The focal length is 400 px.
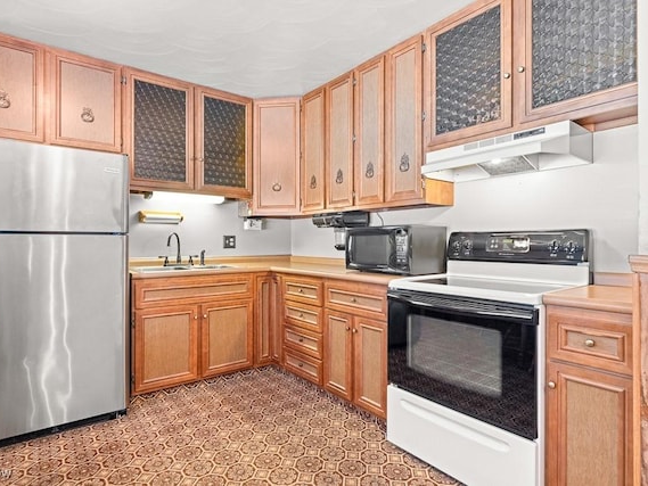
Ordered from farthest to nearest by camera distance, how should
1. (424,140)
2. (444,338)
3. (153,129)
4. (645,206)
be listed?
(153,129) → (424,140) → (444,338) → (645,206)

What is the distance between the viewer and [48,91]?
99.4 inches

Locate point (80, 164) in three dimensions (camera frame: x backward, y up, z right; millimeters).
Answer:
(-2320, 463, -1440)

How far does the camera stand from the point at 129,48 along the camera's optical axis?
2.56m

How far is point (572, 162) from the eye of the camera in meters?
2.06

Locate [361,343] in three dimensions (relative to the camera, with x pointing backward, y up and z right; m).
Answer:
(-2.50, -0.62, 0.23)

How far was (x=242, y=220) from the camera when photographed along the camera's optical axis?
3.81 meters

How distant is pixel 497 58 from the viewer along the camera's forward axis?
2071 millimetres

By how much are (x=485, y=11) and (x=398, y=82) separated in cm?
63

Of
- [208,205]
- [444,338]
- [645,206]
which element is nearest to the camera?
[645,206]

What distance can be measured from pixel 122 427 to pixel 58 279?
3.13 ft

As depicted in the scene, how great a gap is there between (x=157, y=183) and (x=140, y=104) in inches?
23.0

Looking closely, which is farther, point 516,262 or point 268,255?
point 268,255

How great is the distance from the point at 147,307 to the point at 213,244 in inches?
39.0

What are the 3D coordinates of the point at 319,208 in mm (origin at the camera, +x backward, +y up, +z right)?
(-3250, 277, -40)

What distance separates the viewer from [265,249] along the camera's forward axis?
3977 mm

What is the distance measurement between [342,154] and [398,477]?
213cm

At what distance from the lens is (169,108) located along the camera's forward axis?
3031 millimetres

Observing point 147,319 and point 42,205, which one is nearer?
point 42,205

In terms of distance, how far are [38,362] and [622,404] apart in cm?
276

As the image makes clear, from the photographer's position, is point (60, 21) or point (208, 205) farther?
point (208, 205)

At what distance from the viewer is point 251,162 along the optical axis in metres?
3.46

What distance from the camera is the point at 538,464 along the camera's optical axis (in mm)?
1588
